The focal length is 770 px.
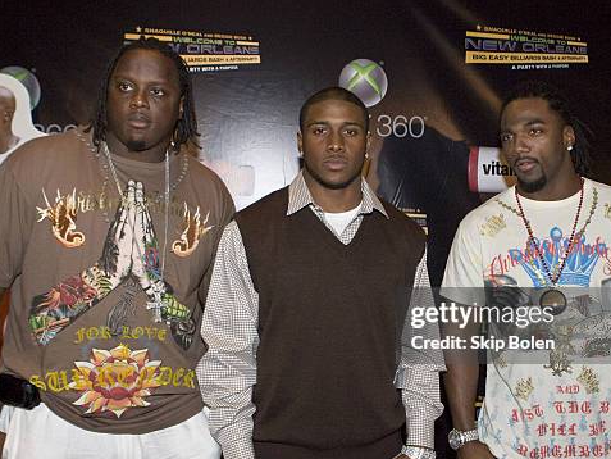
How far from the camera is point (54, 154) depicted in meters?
2.15

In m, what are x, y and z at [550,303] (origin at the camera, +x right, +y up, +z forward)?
(0.72, -0.22, 2.23)

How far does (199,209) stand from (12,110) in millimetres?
1364

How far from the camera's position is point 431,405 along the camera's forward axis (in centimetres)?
217

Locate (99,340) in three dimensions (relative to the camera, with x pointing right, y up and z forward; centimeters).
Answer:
(-56, -30, 210)

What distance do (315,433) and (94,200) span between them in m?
0.88

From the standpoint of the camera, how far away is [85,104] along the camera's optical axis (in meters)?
3.26

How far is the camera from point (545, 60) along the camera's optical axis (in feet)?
11.1

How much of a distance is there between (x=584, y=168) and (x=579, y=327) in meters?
0.57

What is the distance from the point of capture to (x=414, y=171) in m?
3.33

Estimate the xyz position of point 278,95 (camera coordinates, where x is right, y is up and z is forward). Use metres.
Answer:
(-0.12, 0.58, 3.32)

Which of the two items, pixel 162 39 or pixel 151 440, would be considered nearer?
pixel 151 440

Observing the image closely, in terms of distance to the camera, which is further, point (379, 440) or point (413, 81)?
point (413, 81)

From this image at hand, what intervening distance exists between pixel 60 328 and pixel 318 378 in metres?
0.71

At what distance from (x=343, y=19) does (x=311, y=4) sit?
152 millimetres

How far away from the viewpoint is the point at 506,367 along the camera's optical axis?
2192mm

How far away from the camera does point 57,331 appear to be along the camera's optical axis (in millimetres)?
2085

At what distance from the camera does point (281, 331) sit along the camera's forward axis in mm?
2060

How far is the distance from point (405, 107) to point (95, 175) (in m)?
1.60

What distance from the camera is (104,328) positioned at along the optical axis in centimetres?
210

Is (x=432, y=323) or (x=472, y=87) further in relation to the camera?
(x=472, y=87)
